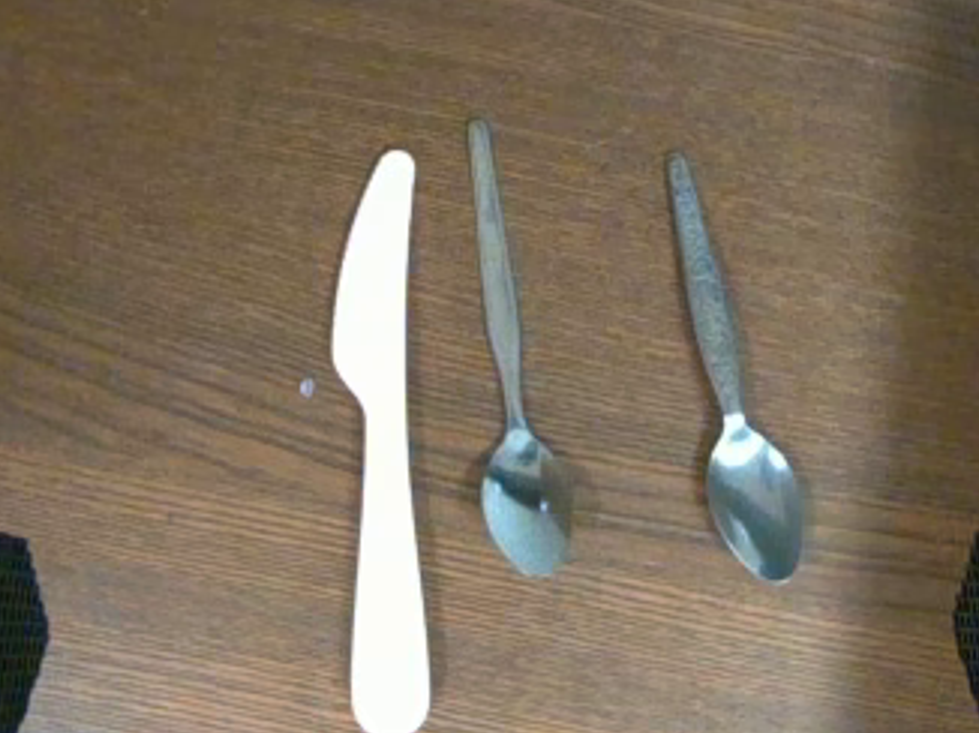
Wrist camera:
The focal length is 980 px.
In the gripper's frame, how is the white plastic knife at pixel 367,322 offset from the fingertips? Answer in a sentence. Move 1.7 inches to the left, 3.3 inches down and 7.5 inches forward.
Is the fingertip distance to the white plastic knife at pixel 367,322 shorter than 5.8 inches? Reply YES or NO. NO
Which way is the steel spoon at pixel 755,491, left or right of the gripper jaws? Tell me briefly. Right, that's it.
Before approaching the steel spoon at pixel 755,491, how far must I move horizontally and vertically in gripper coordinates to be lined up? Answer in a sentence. Aligning the claw with the steel spoon at pixel 755,491 in the end effector's frame takes 3.0 inches to the right and 5.0 inches down.
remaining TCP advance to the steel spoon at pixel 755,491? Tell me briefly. About 6.4 inches.
